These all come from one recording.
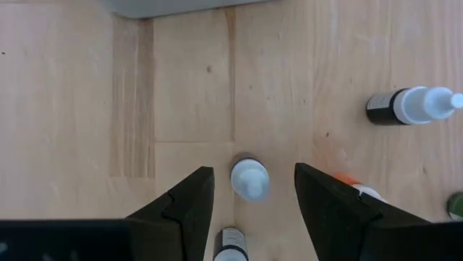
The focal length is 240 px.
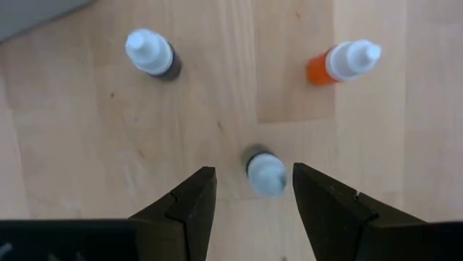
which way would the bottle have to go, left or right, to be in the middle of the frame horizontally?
right

